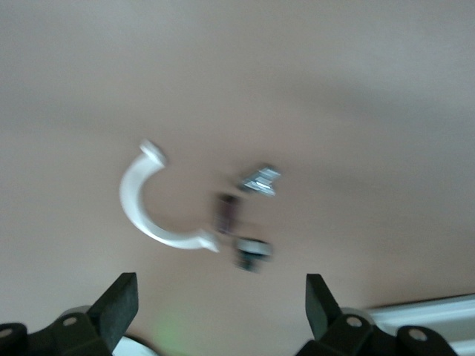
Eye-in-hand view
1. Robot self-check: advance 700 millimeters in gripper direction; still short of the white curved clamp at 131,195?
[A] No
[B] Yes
A
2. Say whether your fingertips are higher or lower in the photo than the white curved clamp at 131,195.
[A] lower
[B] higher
A
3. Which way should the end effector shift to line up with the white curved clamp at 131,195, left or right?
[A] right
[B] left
B
